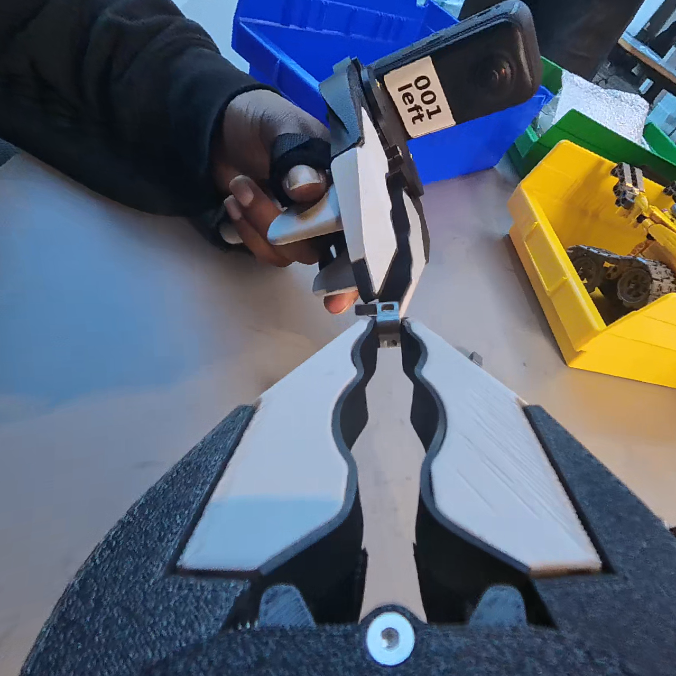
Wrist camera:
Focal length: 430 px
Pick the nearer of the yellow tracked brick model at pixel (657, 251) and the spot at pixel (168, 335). The spot at pixel (168, 335), I think.
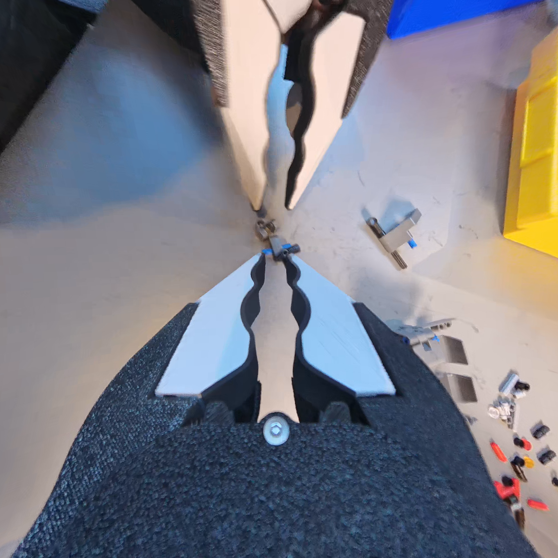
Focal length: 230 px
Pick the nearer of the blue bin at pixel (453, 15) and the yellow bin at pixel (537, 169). The yellow bin, I think.
